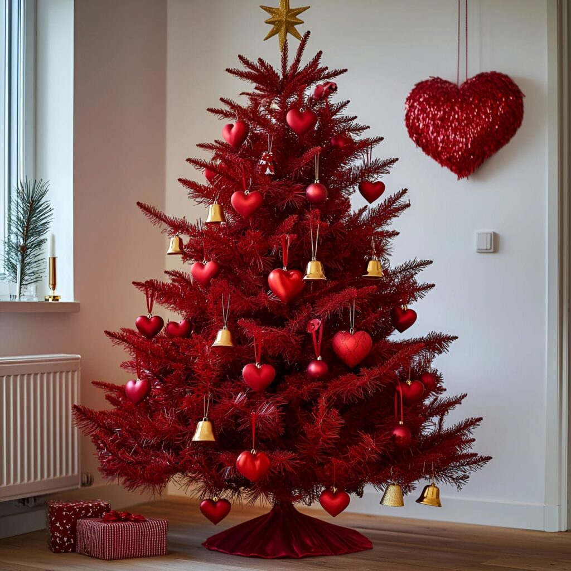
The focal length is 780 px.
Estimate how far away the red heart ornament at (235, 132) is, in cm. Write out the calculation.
Opposite edges: (235, 121), (235, 148)
True size ~ 8.1 cm
Apparent size = 148 - 121 = 27 px
Depth = focal length * true size / apparent size = 780 * 8.1 / 27 = 234.0 cm
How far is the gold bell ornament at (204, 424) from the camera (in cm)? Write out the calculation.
Opposite edges: (208, 394), (210, 442)
True size ~ 12.9 cm
Apparent size = sqrt((210 - 208)**2 + (442 - 394)**2) = 48 px
Depth = focal length * true size / apparent size = 780 * 12.9 / 48 = 209.6 cm
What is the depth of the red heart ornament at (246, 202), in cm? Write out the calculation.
Opposite edges: (230, 202), (262, 202)
True size ~ 9.0 cm
Apparent size = 262 - 230 = 32 px
Depth = focal length * true size / apparent size = 780 * 9.0 / 32 = 219.4 cm
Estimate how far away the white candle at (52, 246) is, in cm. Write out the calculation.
Opposite edges: (52, 233), (52, 257)
True size ~ 9.2 cm
Apparent size = 257 - 233 = 24 px
Depth = focal length * true size / apparent size = 780 * 9.2 / 24 = 299.0 cm
